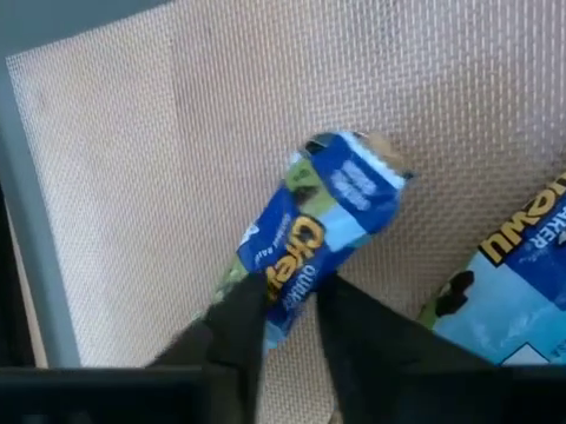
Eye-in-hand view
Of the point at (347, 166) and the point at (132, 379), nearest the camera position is the point at (132, 379).
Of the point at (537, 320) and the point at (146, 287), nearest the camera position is the point at (537, 320).
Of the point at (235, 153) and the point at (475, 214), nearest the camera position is the point at (475, 214).
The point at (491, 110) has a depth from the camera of 0.10 meters.
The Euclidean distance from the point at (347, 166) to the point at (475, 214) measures 0.04 meters.
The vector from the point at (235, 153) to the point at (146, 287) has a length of 0.07 meters.
